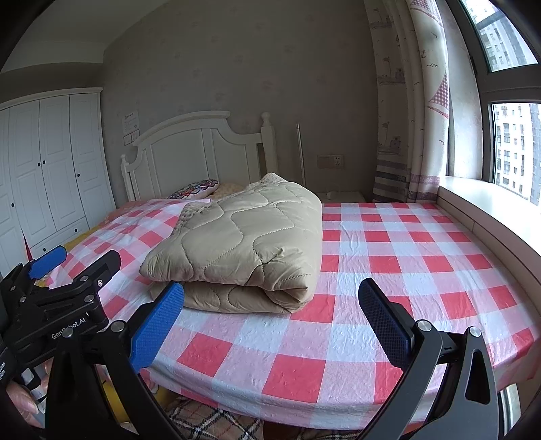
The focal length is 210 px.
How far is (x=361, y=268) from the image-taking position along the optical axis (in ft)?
1.077

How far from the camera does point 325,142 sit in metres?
1.233

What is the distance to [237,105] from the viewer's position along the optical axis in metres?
1.258

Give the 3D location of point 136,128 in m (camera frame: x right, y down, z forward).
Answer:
(-1.318, -0.924, 1.524)

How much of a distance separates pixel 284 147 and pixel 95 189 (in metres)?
2.136

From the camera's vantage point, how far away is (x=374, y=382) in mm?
147

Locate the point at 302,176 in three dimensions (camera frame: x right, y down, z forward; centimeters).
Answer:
(19.6, -31.6, 135.4)

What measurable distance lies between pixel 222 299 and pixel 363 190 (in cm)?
127.7

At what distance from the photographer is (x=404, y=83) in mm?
680

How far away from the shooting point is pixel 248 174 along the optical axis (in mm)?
1403

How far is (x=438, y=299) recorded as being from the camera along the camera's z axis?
0.718 ft

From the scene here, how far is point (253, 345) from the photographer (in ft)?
0.714

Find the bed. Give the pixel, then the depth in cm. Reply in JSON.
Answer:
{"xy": [406, 250], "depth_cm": 35.1}

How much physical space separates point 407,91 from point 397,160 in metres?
0.364

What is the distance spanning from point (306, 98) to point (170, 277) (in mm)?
1303

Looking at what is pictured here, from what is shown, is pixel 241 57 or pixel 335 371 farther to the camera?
pixel 241 57

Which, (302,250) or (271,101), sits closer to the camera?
(302,250)

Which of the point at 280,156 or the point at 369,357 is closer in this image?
the point at 369,357

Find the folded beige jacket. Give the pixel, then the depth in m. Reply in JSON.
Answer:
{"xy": [243, 244], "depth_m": 0.230}
